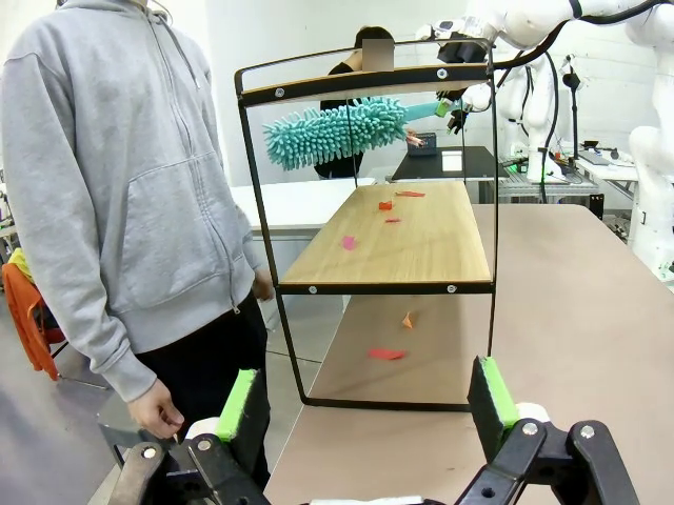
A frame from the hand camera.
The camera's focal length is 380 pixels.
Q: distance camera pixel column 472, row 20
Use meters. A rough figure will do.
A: 0.65
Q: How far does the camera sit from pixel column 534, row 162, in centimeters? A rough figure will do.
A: 177
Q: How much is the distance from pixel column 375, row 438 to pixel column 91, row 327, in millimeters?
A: 371
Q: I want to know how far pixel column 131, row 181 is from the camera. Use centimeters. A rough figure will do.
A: 47
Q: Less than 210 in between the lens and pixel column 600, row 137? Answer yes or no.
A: Yes.
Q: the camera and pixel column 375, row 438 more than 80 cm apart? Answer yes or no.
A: No.
